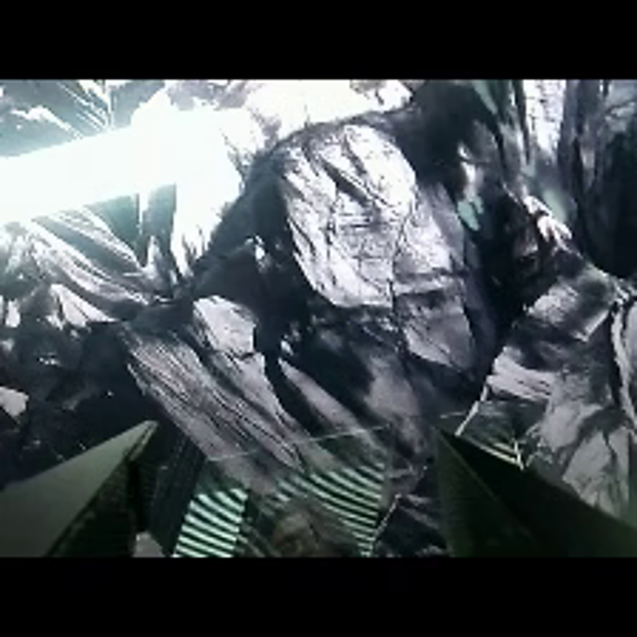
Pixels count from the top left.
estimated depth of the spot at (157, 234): 28.6 cm.
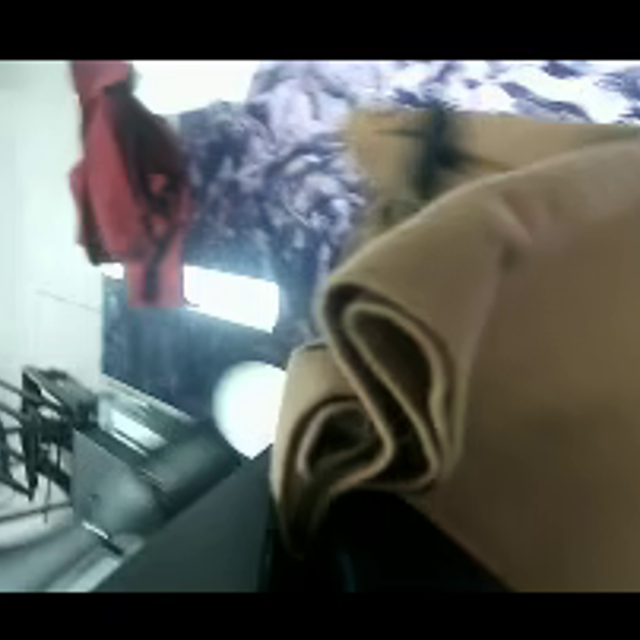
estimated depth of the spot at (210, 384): 80.7 cm.
